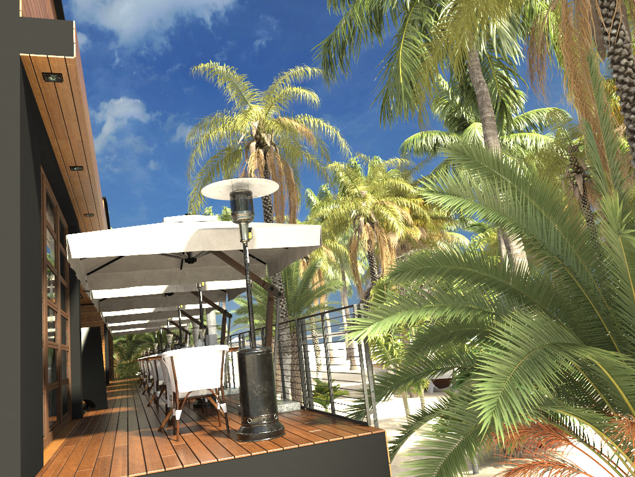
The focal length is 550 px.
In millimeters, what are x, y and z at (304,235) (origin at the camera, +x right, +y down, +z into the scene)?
(-135, 78, 5553)

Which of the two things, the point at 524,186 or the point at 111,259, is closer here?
the point at 524,186

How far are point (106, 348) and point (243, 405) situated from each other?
58.2ft

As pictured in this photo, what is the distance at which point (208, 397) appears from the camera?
588 cm

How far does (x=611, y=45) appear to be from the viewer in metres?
7.16

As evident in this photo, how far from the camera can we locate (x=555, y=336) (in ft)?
12.2

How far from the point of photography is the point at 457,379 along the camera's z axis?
1070 centimetres

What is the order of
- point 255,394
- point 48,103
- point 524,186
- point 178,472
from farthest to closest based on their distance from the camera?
1. point 524,186
2. point 48,103
3. point 255,394
4. point 178,472

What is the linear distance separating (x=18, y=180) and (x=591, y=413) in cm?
442

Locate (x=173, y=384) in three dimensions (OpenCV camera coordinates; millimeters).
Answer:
(-1321, 1429, 5039)

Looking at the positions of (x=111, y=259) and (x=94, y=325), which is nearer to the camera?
(x=111, y=259)

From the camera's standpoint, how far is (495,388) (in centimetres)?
310

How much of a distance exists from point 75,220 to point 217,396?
4.21m

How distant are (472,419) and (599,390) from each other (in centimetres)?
197

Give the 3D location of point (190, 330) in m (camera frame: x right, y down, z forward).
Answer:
(-8.26, 6.65, 35.64)

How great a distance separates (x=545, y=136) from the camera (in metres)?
27.1

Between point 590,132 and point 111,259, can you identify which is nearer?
point 590,132

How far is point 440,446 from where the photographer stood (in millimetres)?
3736

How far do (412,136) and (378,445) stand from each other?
2642 cm

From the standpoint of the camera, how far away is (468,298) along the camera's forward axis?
474cm

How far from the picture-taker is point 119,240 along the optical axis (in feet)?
16.3

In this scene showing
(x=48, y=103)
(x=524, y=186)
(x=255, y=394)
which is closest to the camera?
(x=255, y=394)

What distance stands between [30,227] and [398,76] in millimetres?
10352
